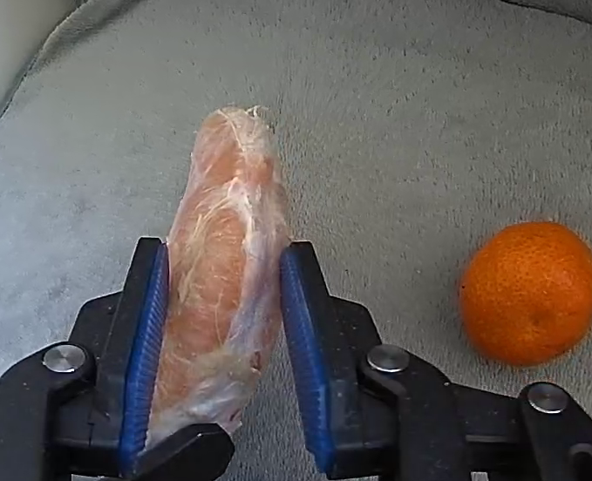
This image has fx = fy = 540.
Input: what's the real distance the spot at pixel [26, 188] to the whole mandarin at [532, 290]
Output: ~8.9 inches
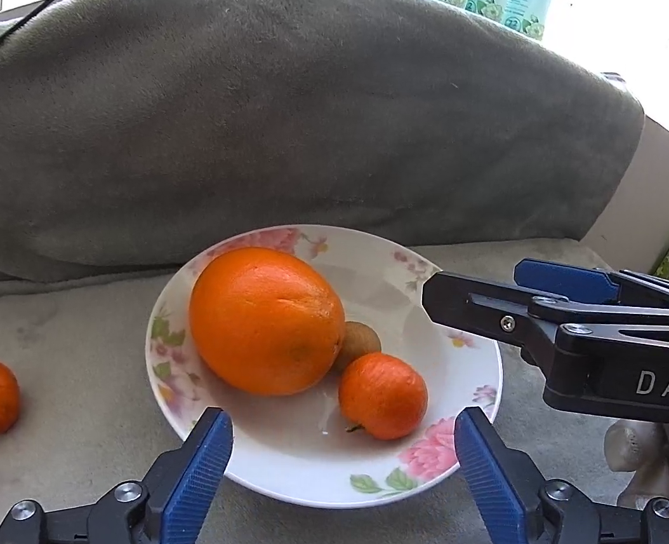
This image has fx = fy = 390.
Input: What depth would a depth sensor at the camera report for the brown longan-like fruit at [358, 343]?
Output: 7.3 inches, roughly.
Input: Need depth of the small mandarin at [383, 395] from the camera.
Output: It's 6.0 inches away.
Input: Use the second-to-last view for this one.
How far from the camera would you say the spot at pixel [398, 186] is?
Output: About 6.7 inches from the camera.
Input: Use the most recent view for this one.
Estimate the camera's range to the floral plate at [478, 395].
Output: Somewhere near 6.7 inches.
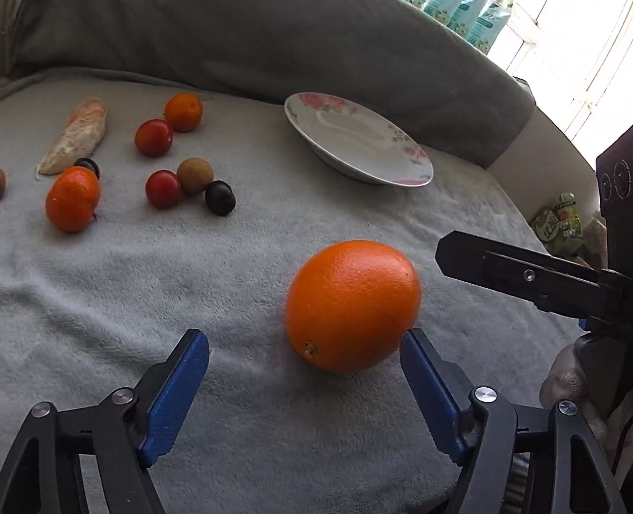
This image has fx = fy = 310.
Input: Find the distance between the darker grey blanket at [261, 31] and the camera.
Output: The camera is 10.8 inches from the darker grey blanket at [261, 31].
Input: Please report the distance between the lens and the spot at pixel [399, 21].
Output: Looks like 11.6 inches.
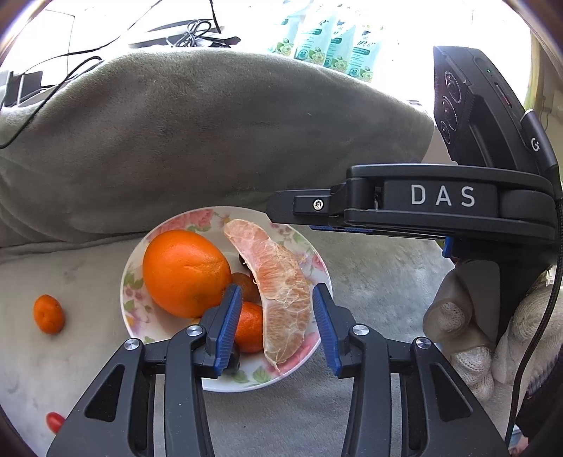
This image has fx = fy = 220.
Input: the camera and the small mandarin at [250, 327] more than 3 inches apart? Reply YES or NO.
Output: YES
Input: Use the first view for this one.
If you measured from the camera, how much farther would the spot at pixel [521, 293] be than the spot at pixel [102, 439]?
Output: 1.8 inches, approximately.
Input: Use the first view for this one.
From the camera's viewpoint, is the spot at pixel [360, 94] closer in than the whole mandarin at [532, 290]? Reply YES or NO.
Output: NO
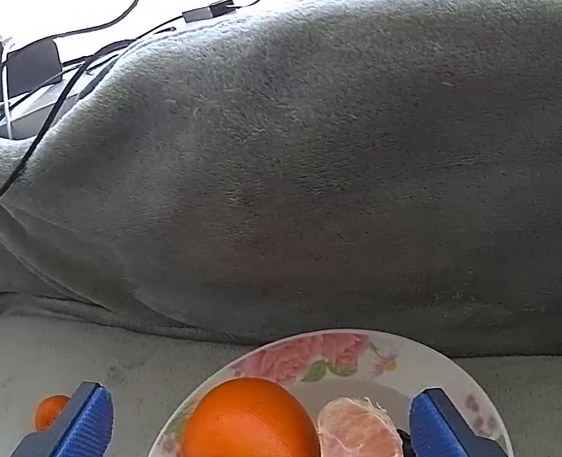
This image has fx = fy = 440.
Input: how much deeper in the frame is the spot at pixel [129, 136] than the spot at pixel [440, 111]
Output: The spot at pixel [129, 136] is 1.9 inches farther back.
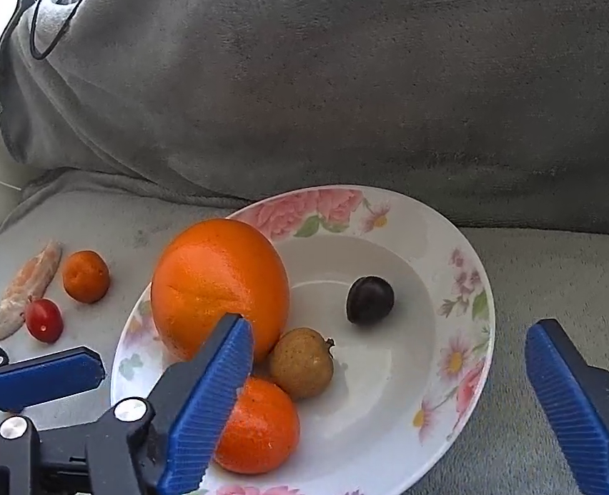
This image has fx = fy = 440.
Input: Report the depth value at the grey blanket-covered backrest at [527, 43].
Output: 5.6 inches.
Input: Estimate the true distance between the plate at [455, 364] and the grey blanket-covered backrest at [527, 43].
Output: That's roughly 5.0 inches.
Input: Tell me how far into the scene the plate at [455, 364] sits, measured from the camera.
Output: About 5.9 inches from the camera.
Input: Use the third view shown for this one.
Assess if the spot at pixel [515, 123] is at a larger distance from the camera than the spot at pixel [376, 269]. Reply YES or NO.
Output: YES
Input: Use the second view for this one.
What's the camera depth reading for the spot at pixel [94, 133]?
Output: 6.6 inches from the camera.
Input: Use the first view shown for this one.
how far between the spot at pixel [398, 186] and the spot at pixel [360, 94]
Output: It's about 1.6 inches.
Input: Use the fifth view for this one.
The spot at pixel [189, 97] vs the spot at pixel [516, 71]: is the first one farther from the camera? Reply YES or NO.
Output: YES
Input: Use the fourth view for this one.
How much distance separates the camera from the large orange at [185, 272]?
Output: Its depth is about 5.0 inches.
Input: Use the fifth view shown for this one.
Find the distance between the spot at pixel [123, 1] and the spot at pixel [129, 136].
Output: It's about 29.5 inches.
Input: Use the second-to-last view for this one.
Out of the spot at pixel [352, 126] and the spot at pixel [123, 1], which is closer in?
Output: Closer: the spot at pixel [352, 126]
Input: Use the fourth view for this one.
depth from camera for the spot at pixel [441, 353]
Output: Looks like 2.1 inches.
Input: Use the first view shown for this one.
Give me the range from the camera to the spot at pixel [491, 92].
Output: Looks like 6.5 inches.
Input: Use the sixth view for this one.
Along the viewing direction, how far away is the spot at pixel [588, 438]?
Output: It's 2.5 inches away.
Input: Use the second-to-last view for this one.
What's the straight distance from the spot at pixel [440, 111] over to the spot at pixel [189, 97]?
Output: About 4.0 inches, straight-line.
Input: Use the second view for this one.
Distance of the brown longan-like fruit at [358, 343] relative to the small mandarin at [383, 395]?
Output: approx 1.5 inches
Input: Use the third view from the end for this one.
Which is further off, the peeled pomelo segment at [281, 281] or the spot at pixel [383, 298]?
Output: The farther one is the spot at pixel [383, 298].
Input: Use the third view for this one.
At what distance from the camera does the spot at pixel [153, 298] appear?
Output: Maybe 5.8 inches.
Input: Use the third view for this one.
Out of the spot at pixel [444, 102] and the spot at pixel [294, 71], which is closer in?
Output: The spot at pixel [294, 71], by the look of it.
